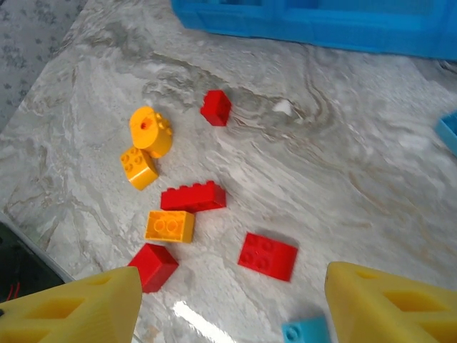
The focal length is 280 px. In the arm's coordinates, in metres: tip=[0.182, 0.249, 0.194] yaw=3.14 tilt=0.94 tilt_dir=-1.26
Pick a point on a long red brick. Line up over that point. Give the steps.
Long red brick: pixel (193, 196)
Spot straight below the gripper: (312, 289)
Offset right in the picture ≈ -0.100 m
Offset up in the picture ≈ 0.090 m
Picture right, in the arm's axes = (cos(yaw), sin(yaw)) = (cos(3.14), sin(3.14)) = (-1.000, 0.002)
Picture up, in the arm's axes = (-sin(yaw), cos(yaw)) = (-0.002, -1.000)
Move = offset right × picture right + offset up × picture up = -0.100 × (-1.000, 0.002) + 0.090 × (-0.002, -1.000) = (0.100, -0.090) m
Target = tip + move = (0.182, 0.249) + (0.100, -0.090) = (0.282, 0.159) m
Length of the move = √(0.100² + (-0.090)²) = 0.135 m
Lined up before the move (within 0.02 m)? 0.135 ≥ 0.02, so no
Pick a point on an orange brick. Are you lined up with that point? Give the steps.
Orange brick: pixel (170, 226)
Spot straight below the gripper: (312, 289)
Offset right in the picture ≈ -0.134 m
Offset up in the picture ≈ 0.066 m
Picture right, in the arm's axes = (cos(yaw), sin(yaw)) = (cos(3.14), sin(3.14)) = (-1.000, 0.002)
Picture up, in the arm's axes = (-sin(yaw), cos(yaw)) = (-0.002, -1.000)
Move = offset right × picture right + offset up × picture up = -0.134 × (-1.000, 0.002) + 0.066 × (-0.002, -1.000) = (0.134, -0.066) m
Target = tip + move = (0.182, 0.249) + (0.134, -0.066) = (0.316, 0.183) m
Length of the move = √(0.134² + (-0.066)²) = 0.149 m
Lined up (within 0.02 m)? 0.149 ≥ 0.02, so no
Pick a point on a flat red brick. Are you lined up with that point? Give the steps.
Flat red brick: pixel (268, 255)
Spot straight below the gripper: (312, 289)
Offset right in the picture ≈ -0.031 m
Offset up in the picture ≈ 0.029 m
Picture right, in the arm's axes = (cos(yaw), sin(yaw)) = (cos(3.14), sin(3.14)) = (-1.000, 0.002)
Picture up, in the arm's axes = (-sin(yaw), cos(yaw)) = (-0.002, -1.000)
Move = offset right × picture right + offset up × picture up = -0.031 × (-1.000, 0.002) + 0.029 × (-0.002, -1.000) = (0.031, -0.029) m
Target = tip + move = (0.182, 0.249) + (0.031, -0.029) = (0.213, 0.220) m
Length of the move = √(0.031² + (-0.029)²) = 0.042 m
Lined up (within 0.02 m)? 0.042 ≥ 0.02, so no
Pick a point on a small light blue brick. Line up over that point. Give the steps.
Small light blue brick: pixel (307, 332)
Spot straight below the gripper: (312, 289)
Offset right in the picture ≈ -0.004 m
Offset up in the picture ≈ -0.031 m
Picture right, in the arm's axes = (cos(yaw), sin(yaw)) = (cos(3.14), sin(3.14)) = (-1.000, 0.002)
Picture up, in the arm's axes = (-sin(yaw), cos(yaw)) = (-0.002, -1.000)
Move = offset right × picture right + offset up × picture up = -0.004 × (-1.000, 0.002) + (-0.031) × (-0.002, -1.000) = (0.004, 0.031) m
Target = tip + move = (0.182, 0.249) + (0.004, 0.031) = (0.186, 0.280) m
Length of the move = √(0.004² + 0.031²) = 0.031 m
Lined up before the move (within 0.02 m)? 0.031 ≥ 0.02, so no
